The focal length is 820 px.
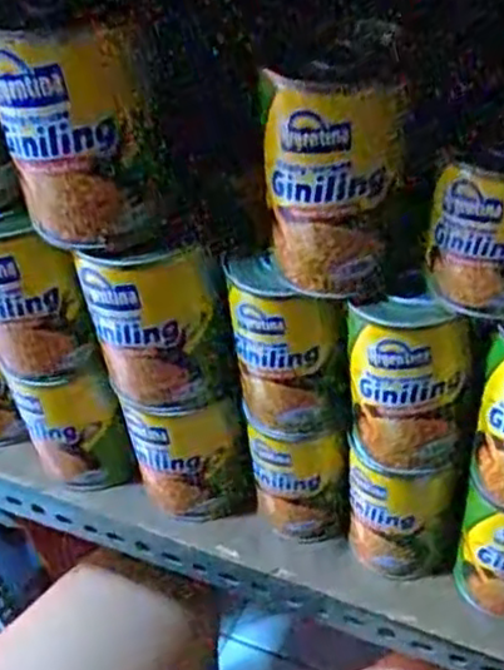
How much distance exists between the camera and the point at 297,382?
14.17 inches

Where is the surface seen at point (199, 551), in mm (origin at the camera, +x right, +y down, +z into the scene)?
(-29, 121, 445)

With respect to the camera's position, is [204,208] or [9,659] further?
[9,659]

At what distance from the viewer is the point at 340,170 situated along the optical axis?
0.28 metres

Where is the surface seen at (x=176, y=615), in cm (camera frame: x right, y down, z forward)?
(-5.4, 20.0, 56.3)

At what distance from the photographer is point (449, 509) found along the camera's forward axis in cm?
37.1

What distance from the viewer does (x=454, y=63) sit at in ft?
0.85

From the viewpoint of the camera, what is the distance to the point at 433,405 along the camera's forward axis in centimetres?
33.0

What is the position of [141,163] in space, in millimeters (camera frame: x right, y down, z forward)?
(-42, -63, 322)

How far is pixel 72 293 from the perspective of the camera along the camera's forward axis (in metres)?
0.39

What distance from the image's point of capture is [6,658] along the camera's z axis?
0.55m

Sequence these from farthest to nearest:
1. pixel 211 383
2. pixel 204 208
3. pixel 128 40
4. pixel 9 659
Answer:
pixel 9 659 → pixel 211 383 → pixel 204 208 → pixel 128 40

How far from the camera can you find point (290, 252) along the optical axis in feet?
1.03

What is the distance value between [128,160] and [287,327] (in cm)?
8.8

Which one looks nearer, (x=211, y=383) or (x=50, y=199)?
(x=50, y=199)

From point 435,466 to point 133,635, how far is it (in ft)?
1.00

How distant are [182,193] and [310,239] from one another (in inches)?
2.24

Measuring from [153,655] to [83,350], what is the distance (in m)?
0.26

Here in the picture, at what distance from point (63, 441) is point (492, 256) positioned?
10.36 inches

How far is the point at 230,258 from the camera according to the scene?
33.9cm

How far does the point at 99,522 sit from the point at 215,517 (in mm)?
76

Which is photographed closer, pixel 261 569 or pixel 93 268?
pixel 93 268

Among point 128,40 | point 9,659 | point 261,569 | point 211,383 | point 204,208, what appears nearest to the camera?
point 128,40
